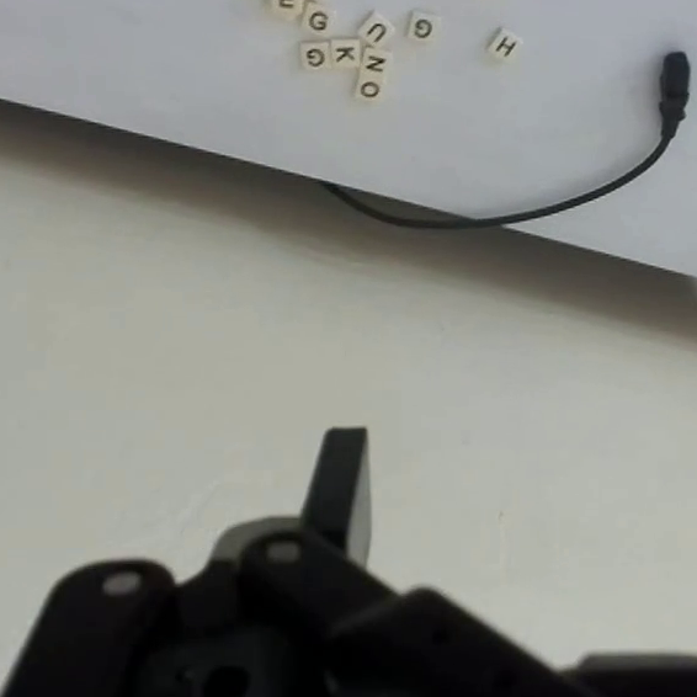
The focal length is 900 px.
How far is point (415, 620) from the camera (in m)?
0.094
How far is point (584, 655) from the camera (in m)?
0.541
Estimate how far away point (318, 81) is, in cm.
60.2
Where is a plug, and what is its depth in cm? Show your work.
Position in the image: (672, 72)
Edges: (675, 52), (675, 133)
Span in pixels = 133 − 52 = 81 px
True span ≈ 5.8 cm
Distance from the camera = focal length × true span / span in pixels = 900 × 5.8 / 81 = 64.4 cm
